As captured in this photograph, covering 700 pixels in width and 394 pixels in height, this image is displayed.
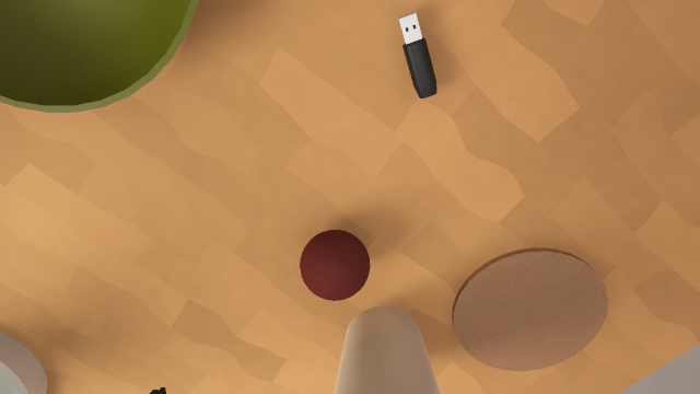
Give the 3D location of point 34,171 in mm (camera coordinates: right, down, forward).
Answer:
(-184, -15, 235)

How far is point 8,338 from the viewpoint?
287 millimetres

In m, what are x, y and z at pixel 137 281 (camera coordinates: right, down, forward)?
(-0.139, 0.056, 0.265)

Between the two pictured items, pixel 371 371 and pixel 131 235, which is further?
pixel 131 235

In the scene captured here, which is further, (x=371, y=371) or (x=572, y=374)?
(x=572, y=374)

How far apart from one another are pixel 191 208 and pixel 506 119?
185 millimetres

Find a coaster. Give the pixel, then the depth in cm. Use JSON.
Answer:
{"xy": [529, 309], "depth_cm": 25.7}

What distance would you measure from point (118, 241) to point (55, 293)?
6.8 cm

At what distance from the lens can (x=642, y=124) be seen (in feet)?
0.694

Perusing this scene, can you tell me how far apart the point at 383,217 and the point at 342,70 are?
0.086 m

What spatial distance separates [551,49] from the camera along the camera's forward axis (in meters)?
0.199

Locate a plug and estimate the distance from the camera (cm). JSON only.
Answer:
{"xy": [418, 57], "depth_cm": 19.0}

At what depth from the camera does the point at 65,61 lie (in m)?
0.194

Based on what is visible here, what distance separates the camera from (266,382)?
0.977ft

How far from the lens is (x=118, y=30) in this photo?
0.641 feet

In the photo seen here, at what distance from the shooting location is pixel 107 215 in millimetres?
245

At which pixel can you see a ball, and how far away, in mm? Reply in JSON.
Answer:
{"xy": [335, 265], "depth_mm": 210}

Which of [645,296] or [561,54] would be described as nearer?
[561,54]

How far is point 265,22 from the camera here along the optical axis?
19.8 cm

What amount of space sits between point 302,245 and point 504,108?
13.9cm
